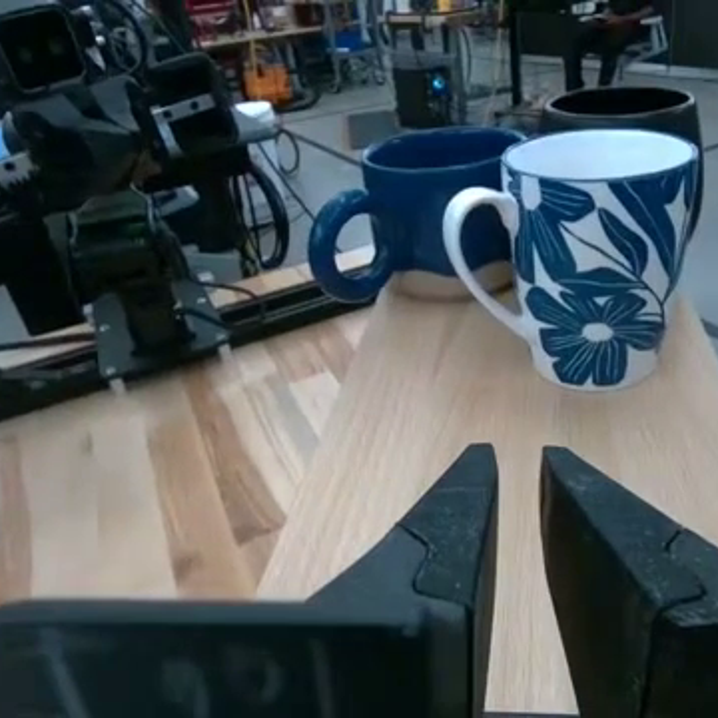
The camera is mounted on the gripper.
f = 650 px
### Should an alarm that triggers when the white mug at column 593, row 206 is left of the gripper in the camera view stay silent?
Yes.

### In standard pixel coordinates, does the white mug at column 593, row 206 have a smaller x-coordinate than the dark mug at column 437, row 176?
No.

